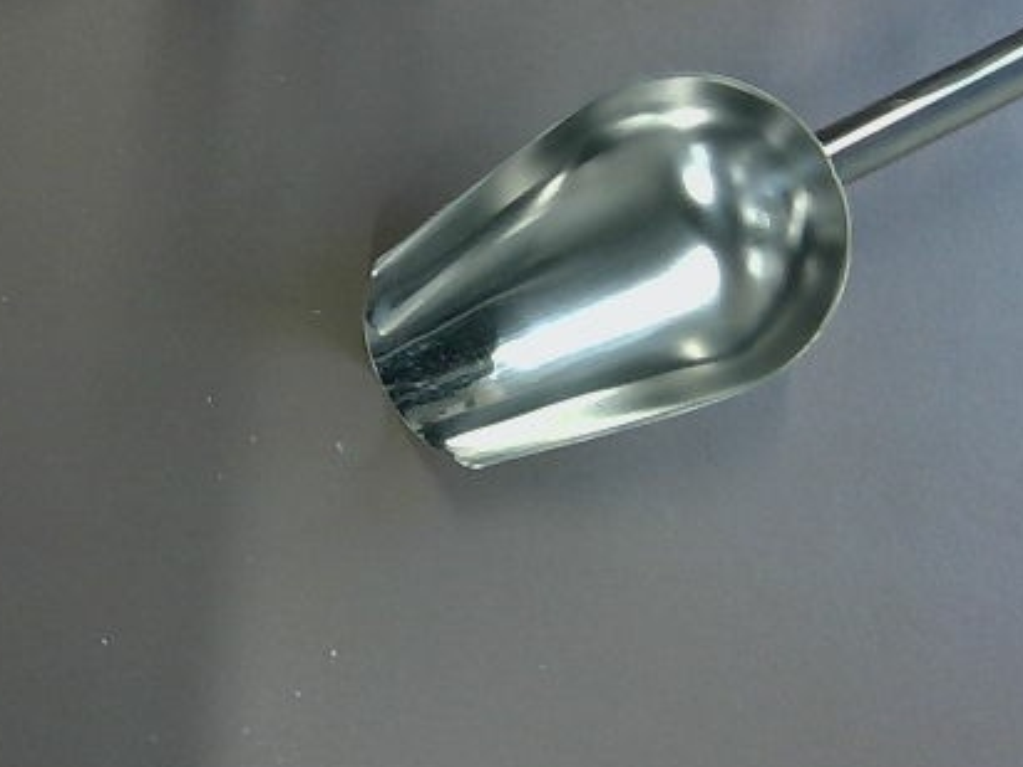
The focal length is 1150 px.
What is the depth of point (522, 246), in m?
0.349
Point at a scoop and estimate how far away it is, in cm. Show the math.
Position in the image: (651, 256)
Endpoints: (686, 77), (815, 335)
Span in pixels = sqrt((815 - 686)^2 + (335 - 77)^2) = 288 px
Actual span ≈ 8.4 cm
Depth = focal length * actual span / span in pixels = 1150 * 8.4 / 288 = 33.5 cm
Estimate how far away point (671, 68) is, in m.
0.384
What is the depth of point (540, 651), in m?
0.359
